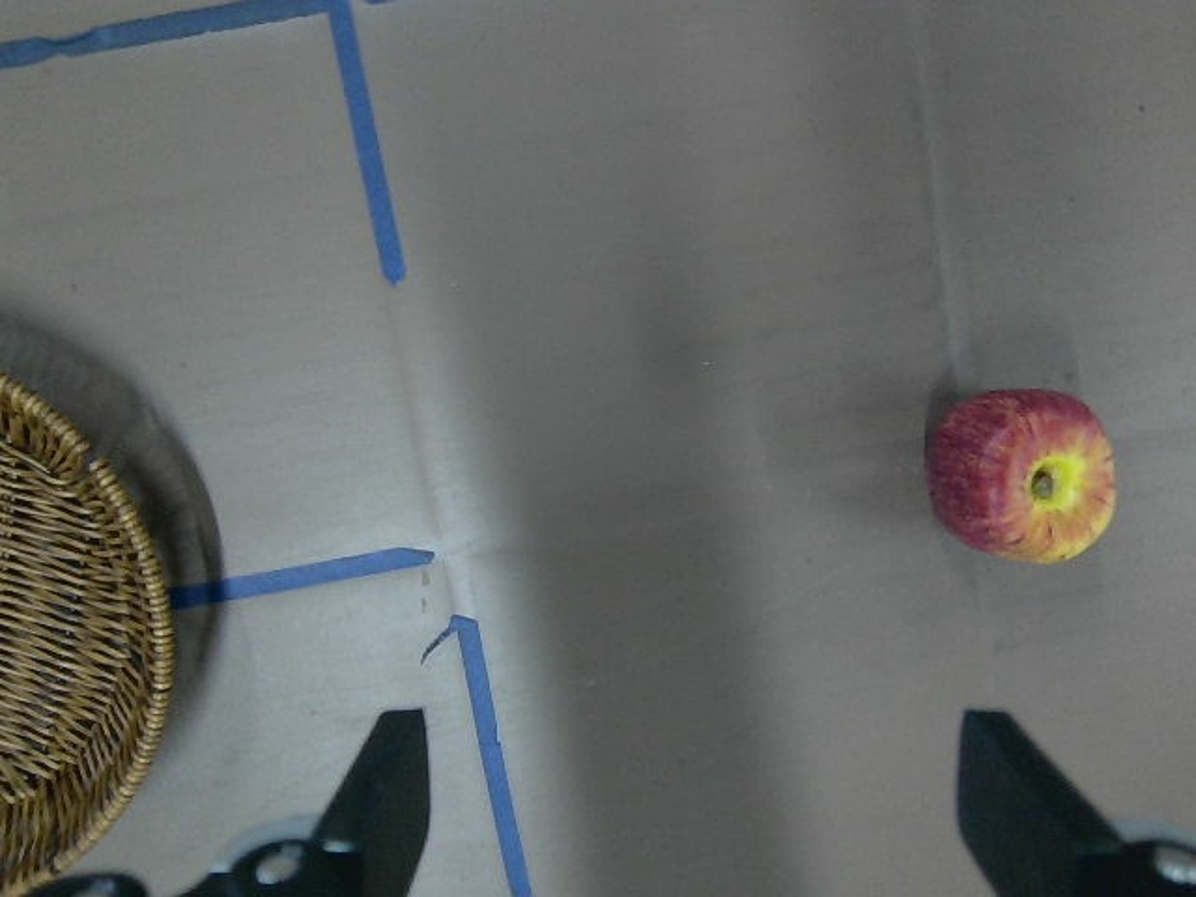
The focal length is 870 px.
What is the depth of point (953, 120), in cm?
36.6
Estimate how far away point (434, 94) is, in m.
0.35
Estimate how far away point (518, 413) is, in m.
0.38
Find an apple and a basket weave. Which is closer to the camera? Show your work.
Apple: pixel (1019, 458), depth ≈ 33.3 cm
Basket weave: pixel (85, 608), depth ≈ 38.1 cm
Depths: 33.3 < 38.1
Answer: apple
